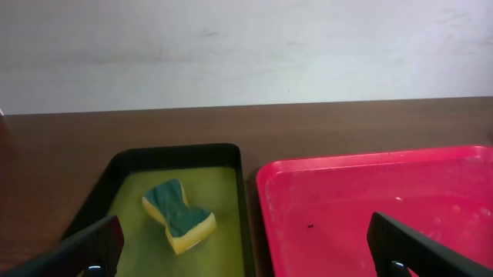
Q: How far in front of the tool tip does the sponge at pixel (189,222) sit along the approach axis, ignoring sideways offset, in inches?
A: Roughly 5.4 inches
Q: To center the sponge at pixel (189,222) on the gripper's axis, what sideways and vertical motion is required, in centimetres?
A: 6.3 centimetres to the left, 13.2 centimetres down
